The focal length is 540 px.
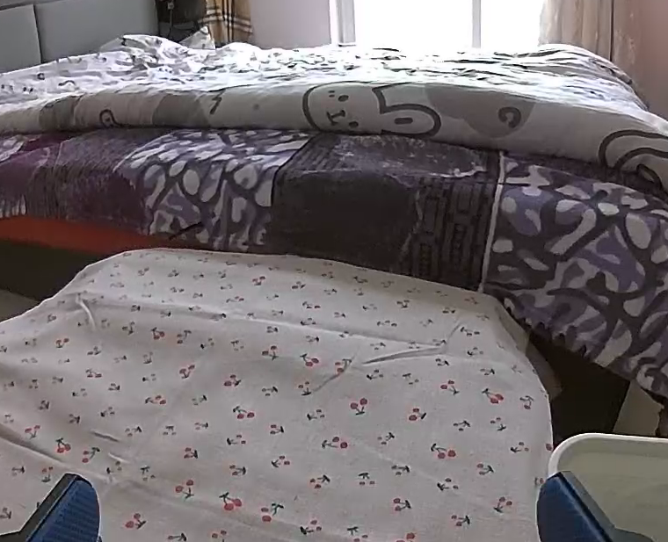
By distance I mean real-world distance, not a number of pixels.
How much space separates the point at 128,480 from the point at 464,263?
417mm

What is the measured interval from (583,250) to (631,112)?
0.251 metres

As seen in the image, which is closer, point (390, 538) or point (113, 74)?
point (390, 538)

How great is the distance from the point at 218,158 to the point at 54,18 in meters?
1.666

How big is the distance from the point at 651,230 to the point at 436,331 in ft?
0.908

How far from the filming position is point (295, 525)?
31.3cm

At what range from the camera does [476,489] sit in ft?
1.081

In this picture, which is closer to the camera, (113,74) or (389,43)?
(113,74)

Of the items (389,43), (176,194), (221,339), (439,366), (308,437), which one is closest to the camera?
(308,437)

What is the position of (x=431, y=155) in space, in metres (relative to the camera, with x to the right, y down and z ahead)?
(0.125, -0.150, 0.685)

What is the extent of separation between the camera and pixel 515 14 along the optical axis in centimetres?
230.2

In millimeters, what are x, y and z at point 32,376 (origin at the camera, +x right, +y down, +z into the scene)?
(-282, 93, 445)

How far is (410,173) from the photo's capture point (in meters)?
0.634

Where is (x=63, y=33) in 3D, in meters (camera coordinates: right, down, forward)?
(-1.076, -0.994, 1.860)

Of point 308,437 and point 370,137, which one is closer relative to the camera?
point 308,437

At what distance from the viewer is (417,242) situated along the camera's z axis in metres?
0.614

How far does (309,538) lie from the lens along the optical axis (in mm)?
304

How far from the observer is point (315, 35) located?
2.718 metres

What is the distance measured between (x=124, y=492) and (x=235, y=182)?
462 millimetres

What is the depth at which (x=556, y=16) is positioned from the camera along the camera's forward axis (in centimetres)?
212.4

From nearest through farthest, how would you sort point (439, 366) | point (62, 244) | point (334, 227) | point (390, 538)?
point (390, 538) < point (439, 366) < point (334, 227) < point (62, 244)

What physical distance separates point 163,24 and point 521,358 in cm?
248.5

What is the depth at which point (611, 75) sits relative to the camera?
1391 millimetres
